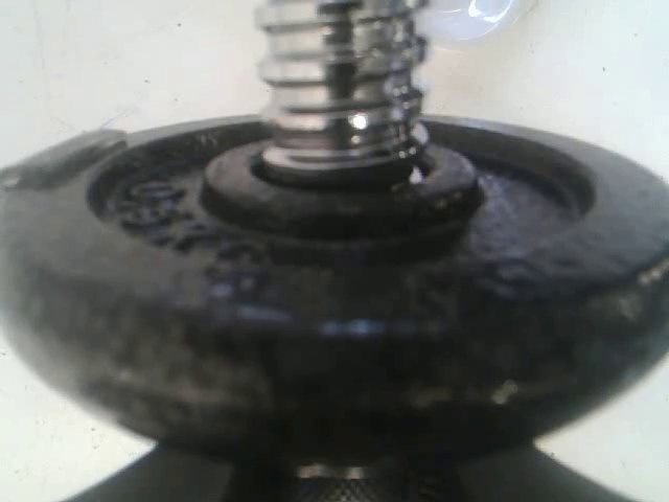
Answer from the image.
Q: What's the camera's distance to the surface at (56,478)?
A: 0.165 m
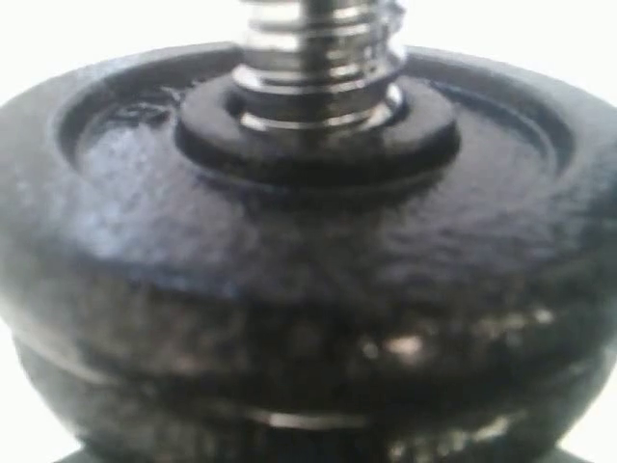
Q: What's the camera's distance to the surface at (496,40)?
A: 0.256 m
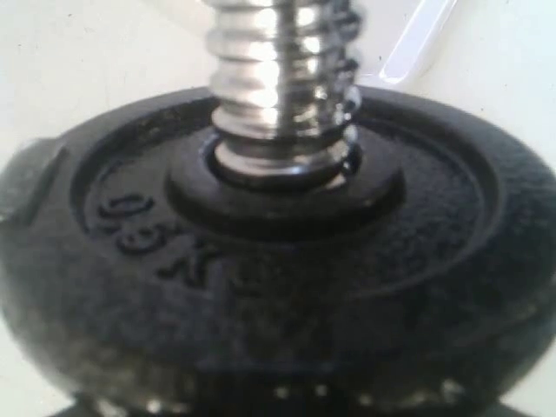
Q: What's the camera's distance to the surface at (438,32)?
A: 0.255 m
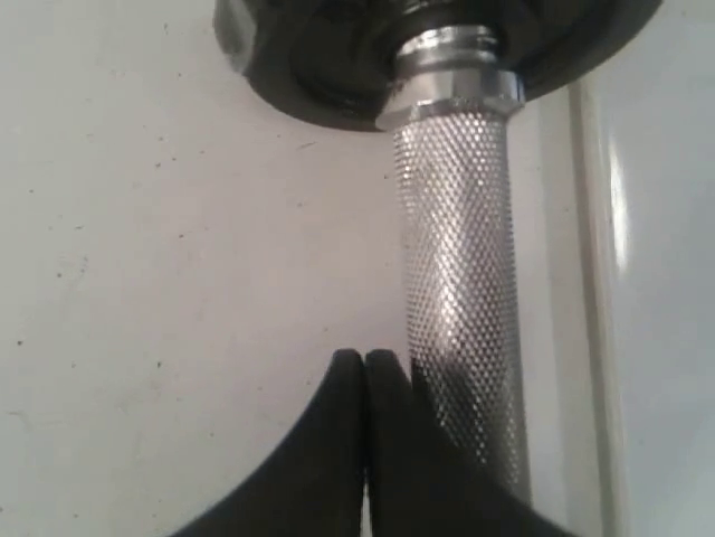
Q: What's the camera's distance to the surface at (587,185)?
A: 0.226 m
